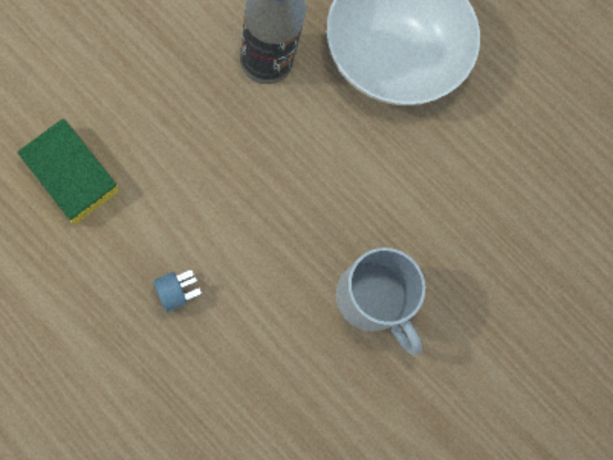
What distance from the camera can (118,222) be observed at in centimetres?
88.9

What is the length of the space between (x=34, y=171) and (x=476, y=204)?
50.4 cm

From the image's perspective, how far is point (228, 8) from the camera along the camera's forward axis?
95.9 cm

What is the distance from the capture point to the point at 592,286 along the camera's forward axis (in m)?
0.941

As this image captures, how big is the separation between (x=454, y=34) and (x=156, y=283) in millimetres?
458

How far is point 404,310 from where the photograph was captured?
88.5cm

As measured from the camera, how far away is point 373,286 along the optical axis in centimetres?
90.6

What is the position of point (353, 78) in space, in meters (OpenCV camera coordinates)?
(0.055, -0.178, 0.936)

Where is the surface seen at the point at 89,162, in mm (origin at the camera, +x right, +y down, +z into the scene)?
(-242, -74, 866)

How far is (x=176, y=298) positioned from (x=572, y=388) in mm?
439

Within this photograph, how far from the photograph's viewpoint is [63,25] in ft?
3.047

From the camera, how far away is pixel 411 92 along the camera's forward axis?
949 millimetres

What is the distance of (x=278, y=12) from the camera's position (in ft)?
2.602
